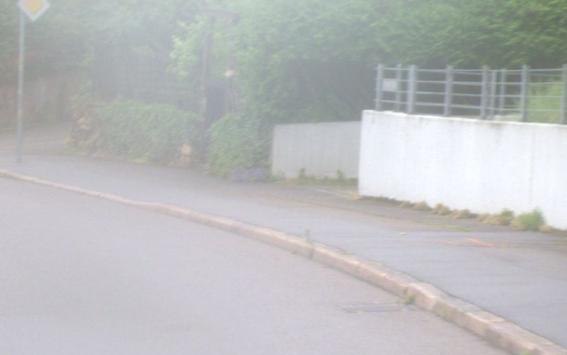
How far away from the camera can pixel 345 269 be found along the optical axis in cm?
1940

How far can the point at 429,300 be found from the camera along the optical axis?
16.3 metres

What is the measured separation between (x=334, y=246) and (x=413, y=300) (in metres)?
4.28

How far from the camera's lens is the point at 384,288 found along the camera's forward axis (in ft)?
57.7

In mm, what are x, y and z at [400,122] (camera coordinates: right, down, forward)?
(1410, -660, 28610)

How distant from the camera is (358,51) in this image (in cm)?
3290

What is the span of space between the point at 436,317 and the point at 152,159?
80.4 ft

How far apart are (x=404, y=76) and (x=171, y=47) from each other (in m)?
12.0

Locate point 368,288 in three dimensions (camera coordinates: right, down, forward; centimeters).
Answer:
(63, 81, 1759)

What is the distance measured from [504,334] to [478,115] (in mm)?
15037

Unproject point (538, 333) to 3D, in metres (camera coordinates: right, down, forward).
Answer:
(1.45, 0.88, 13.49)

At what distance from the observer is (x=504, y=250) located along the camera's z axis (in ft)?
65.7

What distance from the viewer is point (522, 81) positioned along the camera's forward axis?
29.2 meters

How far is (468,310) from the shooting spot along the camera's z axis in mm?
15230

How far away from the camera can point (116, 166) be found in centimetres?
3779

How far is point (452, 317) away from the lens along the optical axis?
15320mm
